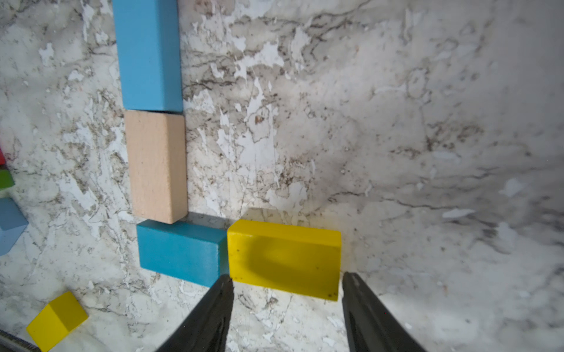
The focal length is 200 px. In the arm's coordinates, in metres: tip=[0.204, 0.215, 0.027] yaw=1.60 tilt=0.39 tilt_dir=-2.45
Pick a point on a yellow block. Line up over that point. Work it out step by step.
Yellow block: pixel (283, 259)
Spot straight below the gripper: (284, 286)
Error right in the image ≈ -0.001 m
Error up in the image ≈ 0.014 m
Image right, in the arm's axes = (cos(yaw), sin(yaw)) = (cos(1.60), sin(1.60)) = (-0.029, 1.000)
Image up, in the arm's axes = (-sin(yaw), cos(yaw)) = (-1.000, -0.029)
Move = error right · image right + error up · image up = -0.001 · (-0.029, 1.000) + 0.014 · (-1.000, -0.029) = (-0.014, -0.001) m
Goal = tip + move = (0.204, 0.215) + (-0.014, -0.001) = (0.190, 0.214) m
Distance to move = √((-0.014)² + (-0.001)²) = 0.014 m
Lined up before moving (within 0.02 m)? 0.014 < 0.02, so yes
